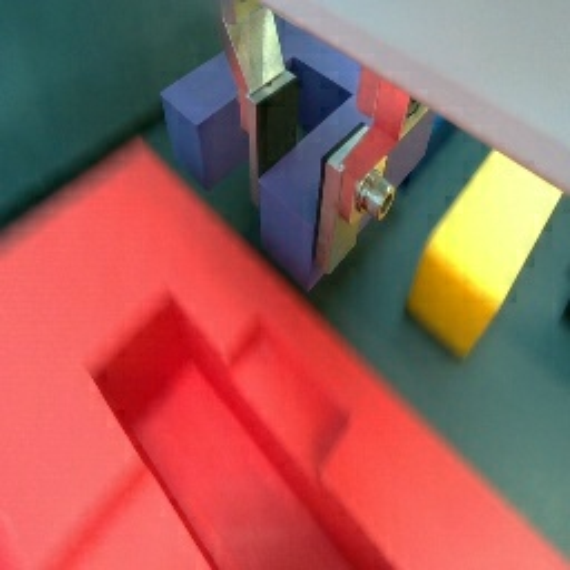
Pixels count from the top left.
depth from camera for the surface at column 372, row 352
Measure in mm. Use a full sentence. In this image, the depth of the surface at column 372, row 352 is roughly 179mm.
Tell me the distance from the viewpoint to the surface at column 408, row 232. Measure in mm. Use a full sentence. Measured from the camera, the surface at column 408, row 232 is 216mm away.
Depth estimate for the surface at column 308, row 359, please. Measure in mm. Use a full sentence. Measured from the camera, the surface at column 308, row 359 is 118mm away.
Work out how far the surface at column 168, row 185 is from the camera's viewpoint. Measure in mm. Use a full sentence. From the lens, the surface at column 168, row 185 is about 156mm away.
what is distance of the surface at column 185, row 50 to the camera
Measure in mm. Use a full sentence. The distance from the camera to the surface at column 185, row 50 is 274mm.
I want to know how far the surface at column 246, row 36 is from the camera. Measure in mm. Use a full sentence. The surface at column 246, row 36 is at a depth of 125mm.
